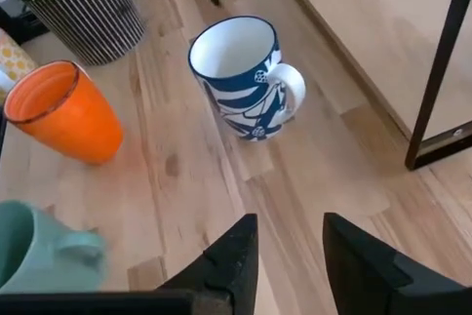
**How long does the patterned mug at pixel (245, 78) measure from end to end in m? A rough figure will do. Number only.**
0.12

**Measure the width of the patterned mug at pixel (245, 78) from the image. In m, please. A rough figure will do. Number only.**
0.08

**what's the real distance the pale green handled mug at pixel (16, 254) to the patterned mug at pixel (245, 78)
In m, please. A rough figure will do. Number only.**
0.27

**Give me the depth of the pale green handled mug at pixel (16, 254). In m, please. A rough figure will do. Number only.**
0.30

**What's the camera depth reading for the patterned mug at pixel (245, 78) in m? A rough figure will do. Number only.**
0.27

